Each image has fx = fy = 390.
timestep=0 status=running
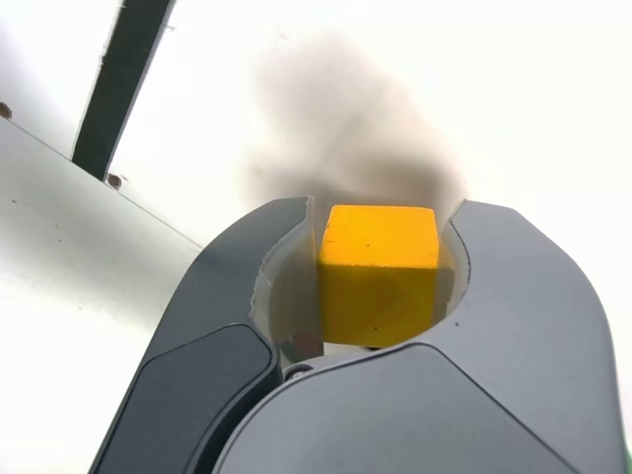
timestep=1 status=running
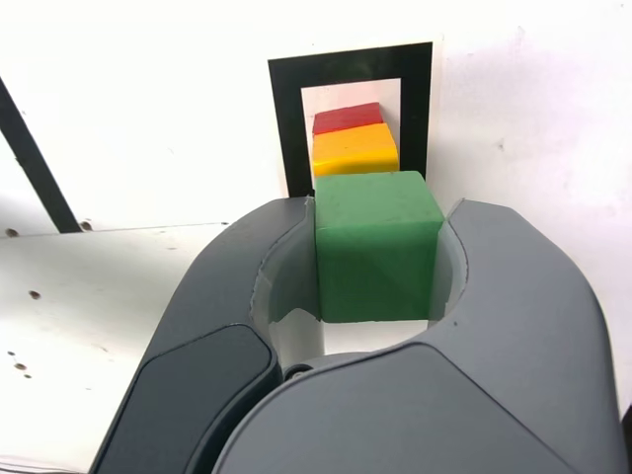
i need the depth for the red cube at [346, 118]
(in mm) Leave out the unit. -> 228
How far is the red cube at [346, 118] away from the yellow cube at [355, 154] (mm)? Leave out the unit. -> 57
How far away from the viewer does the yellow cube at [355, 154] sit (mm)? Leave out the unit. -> 181
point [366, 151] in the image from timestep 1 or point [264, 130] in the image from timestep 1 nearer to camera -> point [366, 151] in the image from timestep 1
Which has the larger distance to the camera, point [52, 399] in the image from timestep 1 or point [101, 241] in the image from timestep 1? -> point [52, 399] in the image from timestep 1
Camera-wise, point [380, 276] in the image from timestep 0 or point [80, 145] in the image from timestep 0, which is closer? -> point [380, 276] in the image from timestep 0
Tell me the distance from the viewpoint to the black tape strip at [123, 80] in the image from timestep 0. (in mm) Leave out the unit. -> 182
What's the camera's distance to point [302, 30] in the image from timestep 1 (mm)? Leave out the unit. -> 221
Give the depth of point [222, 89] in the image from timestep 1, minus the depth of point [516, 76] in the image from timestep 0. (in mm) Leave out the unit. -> 85
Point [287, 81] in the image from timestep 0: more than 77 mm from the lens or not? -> yep
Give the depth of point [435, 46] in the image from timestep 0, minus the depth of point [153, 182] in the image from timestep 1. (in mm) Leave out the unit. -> -123
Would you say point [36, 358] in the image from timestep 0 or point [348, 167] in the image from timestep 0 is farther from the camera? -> point [36, 358] in the image from timestep 0
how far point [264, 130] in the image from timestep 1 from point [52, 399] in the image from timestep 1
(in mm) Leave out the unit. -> 408
